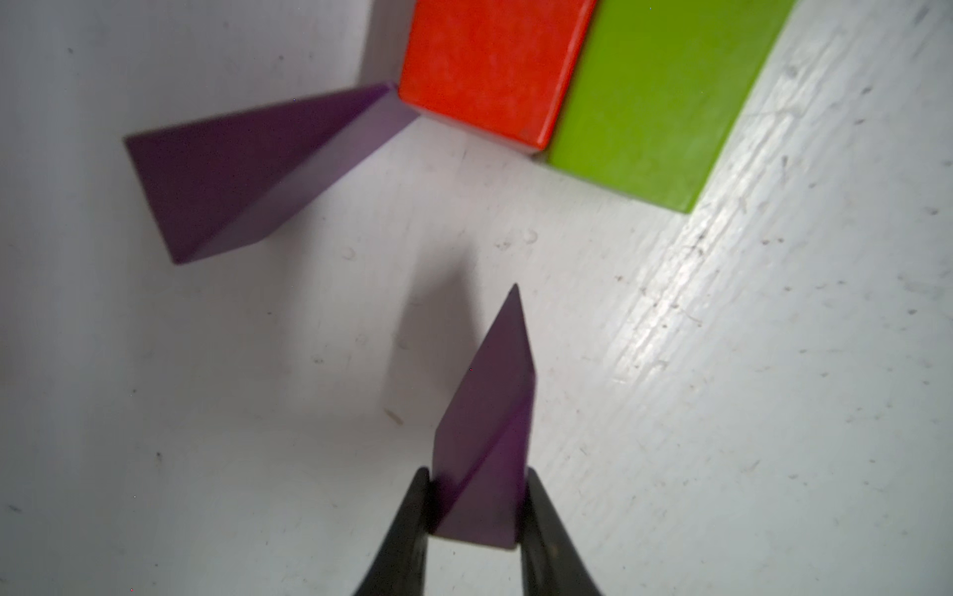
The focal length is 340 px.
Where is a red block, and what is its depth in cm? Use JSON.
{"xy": [491, 52], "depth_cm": 5.8}
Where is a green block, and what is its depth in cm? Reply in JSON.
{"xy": [670, 63], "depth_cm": 5.6}
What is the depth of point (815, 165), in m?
0.084
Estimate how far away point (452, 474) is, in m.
0.081
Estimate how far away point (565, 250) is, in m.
0.096
